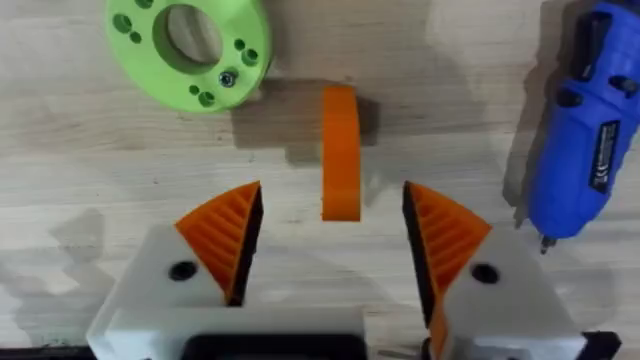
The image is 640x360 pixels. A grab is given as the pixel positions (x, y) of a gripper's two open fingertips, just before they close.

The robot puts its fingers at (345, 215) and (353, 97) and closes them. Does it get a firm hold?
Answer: Yes

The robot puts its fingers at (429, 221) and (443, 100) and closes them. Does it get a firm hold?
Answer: No

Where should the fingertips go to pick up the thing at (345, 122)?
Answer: [[302, 158], [378, 158]]

